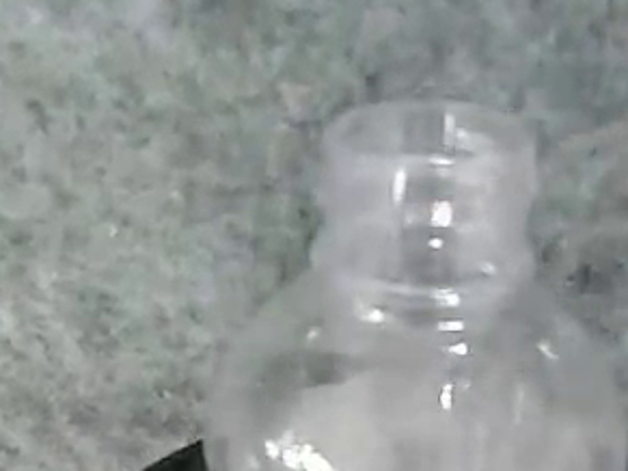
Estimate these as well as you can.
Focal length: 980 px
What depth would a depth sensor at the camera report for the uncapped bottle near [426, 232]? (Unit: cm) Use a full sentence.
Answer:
Along the camera's viewing axis, the uncapped bottle near [426, 232] is 10.2 centimeters out.
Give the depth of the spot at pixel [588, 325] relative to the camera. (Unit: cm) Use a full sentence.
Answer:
The z-distance from the camera to the spot at pixel [588, 325] is 11.3 centimeters.
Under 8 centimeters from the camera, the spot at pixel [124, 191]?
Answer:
No.
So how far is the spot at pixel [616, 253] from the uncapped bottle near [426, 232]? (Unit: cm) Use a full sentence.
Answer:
The spot at pixel [616, 253] and the uncapped bottle near [426, 232] are 2.4 centimeters apart.
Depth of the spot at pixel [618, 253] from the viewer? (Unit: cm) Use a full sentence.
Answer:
The range from the camera to the spot at pixel [618, 253] is 11.0 centimeters.
